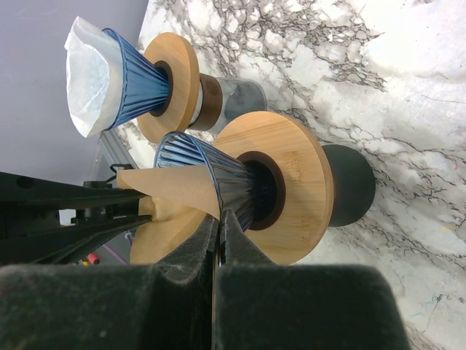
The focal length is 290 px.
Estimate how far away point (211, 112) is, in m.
0.336
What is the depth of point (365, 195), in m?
0.284
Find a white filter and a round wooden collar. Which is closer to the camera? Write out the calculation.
White filter: at (89, 119), depth ≈ 26.4 cm
Round wooden collar: at (170, 49), depth ≈ 29.8 cm
Comparison: 26.4 < 29.8
Closer: white filter
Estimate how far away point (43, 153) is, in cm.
75.1
